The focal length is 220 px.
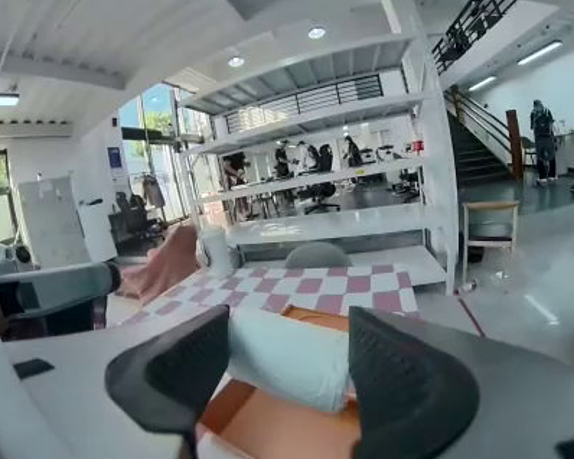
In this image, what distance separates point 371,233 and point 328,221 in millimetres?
462

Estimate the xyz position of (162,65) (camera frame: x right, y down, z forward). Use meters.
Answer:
(-1.564, -1.973, 2.026)

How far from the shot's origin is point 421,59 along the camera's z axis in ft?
4.185

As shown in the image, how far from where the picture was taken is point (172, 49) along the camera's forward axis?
74.66 inches

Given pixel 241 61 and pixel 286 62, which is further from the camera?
pixel 241 61

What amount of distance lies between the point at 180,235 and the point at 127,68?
2.456 meters

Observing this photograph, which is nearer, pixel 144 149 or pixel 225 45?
pixel 225 45

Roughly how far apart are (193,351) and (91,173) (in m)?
5.154

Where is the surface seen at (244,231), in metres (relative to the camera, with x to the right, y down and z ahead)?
(-0.400, 0.024, 2.036)

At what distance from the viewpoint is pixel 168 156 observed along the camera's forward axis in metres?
5.751

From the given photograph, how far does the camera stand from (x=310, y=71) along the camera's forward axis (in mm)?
1452

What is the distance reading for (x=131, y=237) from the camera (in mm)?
4163

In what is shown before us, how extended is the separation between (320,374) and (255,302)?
0.553m

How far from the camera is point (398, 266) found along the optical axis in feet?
2.026

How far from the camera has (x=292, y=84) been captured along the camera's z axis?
1680mm

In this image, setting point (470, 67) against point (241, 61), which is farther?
point (241, 61)

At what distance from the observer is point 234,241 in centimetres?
185.7
